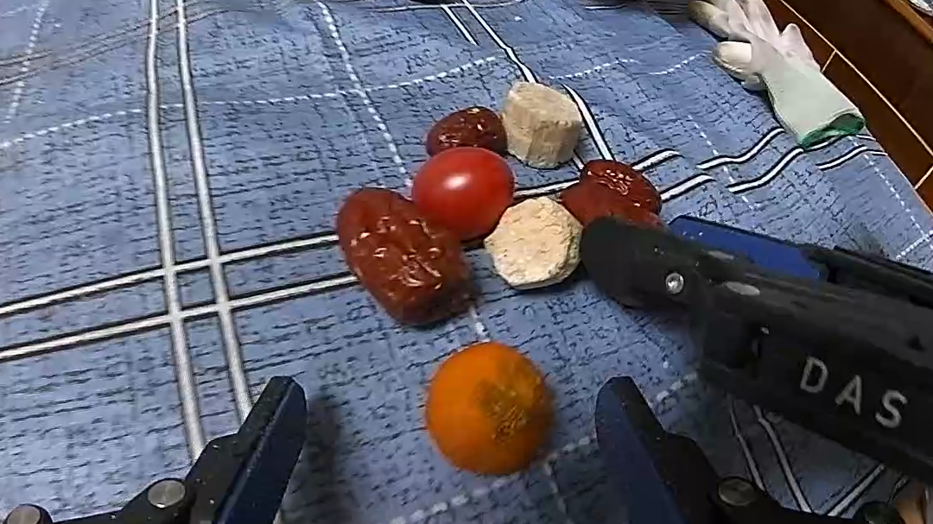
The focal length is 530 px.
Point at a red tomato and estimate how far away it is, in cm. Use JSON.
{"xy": [464, 191], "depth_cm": 15.5}
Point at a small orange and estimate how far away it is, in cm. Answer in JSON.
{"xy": [489, 406], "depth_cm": 11.3}
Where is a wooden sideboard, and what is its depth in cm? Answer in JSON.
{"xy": [877, 9], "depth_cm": 43.6}
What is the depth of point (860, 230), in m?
0.20
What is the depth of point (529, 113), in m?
0.18
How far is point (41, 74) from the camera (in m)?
0.18
